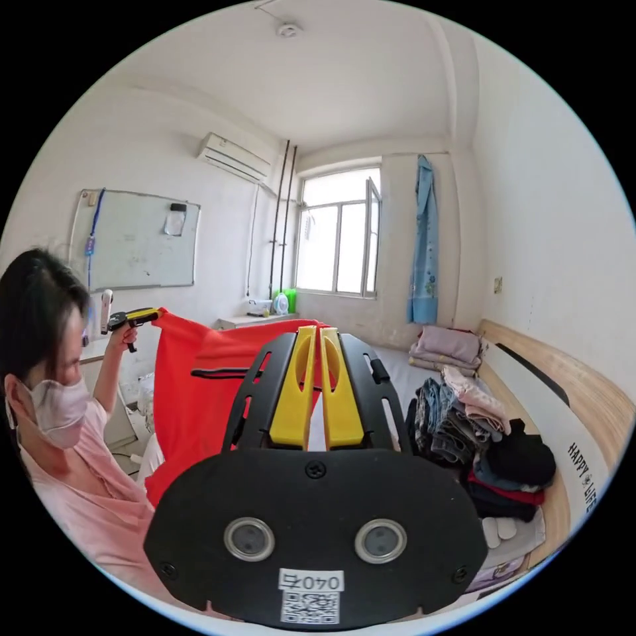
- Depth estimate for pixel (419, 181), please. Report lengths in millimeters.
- Roughly 1837 millimeters.
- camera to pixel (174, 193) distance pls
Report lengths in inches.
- Its depth is about 55 inches.
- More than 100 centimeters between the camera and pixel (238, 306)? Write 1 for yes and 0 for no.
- 1
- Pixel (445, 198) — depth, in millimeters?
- Depth: 1810 millimeters.
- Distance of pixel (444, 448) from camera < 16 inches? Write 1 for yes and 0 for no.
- 0
